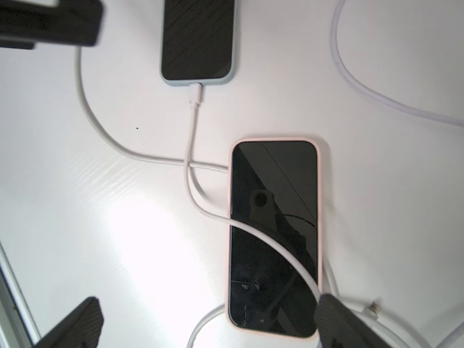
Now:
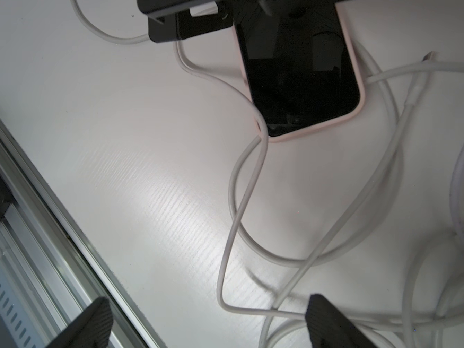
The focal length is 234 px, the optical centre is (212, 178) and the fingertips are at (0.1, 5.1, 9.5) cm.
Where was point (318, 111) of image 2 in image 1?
[281, 324]
